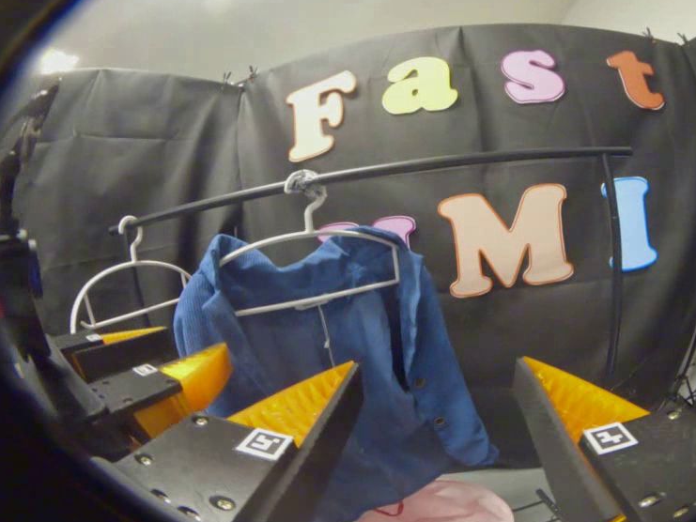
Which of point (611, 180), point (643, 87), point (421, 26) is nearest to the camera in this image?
point (611, 180)

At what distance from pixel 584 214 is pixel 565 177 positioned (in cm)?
12.5

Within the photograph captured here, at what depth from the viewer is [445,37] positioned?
694 millimetres

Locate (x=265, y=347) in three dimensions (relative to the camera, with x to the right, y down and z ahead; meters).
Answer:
(-0.121, 0.134, 0.393)

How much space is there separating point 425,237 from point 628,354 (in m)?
0.765

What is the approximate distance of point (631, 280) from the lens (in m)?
0.543

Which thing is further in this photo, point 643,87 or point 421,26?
point 421,26

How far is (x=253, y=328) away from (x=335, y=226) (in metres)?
0.575

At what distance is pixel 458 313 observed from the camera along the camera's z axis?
0.785 meters

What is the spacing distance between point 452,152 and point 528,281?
45.5 cm

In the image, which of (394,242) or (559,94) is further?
(559,94)

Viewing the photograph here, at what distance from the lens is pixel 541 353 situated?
68.9cm

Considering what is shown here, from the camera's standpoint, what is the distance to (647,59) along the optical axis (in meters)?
0.354

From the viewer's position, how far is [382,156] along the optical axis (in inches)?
32.57

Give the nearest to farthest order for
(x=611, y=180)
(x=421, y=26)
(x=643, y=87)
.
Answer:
1. (x=611, y=180)
2. (x=643, y=87)
3. (x=421, y=26)

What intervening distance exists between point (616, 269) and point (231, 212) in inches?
44.11

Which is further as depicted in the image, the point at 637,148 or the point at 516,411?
the point at 516,411

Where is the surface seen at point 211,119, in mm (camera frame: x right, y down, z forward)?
(-621, -625, 1034)

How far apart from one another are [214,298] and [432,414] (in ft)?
1.565

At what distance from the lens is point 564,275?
2.107 ft

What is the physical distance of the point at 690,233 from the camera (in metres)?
0.419

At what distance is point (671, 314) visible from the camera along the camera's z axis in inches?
19.07

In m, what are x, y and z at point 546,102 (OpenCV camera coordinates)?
(0.520, -0.511, 0.591)
